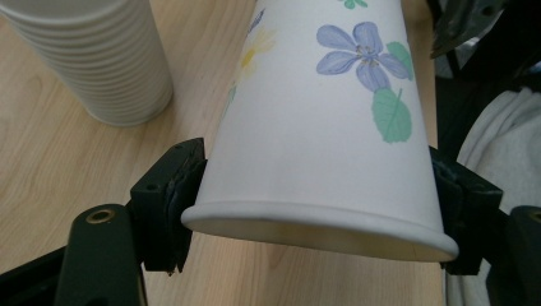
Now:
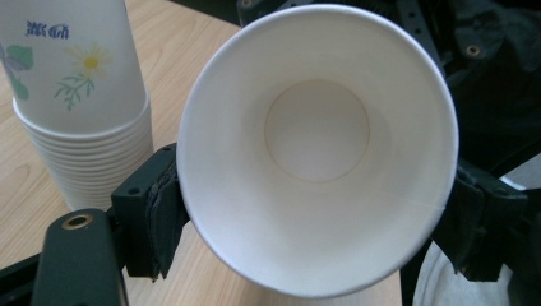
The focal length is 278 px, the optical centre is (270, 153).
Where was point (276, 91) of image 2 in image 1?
out of view
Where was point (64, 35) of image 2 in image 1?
out of view
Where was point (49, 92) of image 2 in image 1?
out of view
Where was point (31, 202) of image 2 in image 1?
[53, 113]
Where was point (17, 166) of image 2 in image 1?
[27, 78]
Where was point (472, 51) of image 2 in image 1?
moved
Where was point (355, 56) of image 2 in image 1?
out of view
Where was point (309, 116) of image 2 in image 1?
out of view
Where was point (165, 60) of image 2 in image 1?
out of view
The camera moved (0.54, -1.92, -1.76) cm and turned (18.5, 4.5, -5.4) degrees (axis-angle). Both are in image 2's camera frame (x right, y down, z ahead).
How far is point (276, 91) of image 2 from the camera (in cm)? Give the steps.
Same point in image 1: out of view, so can't triangulate
Estimated depth ≈ 10.0 cm
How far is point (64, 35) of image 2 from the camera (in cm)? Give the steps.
Same point in image 1: out of view, so can't triangulate
Estimated depth ≈ 12.3 cm
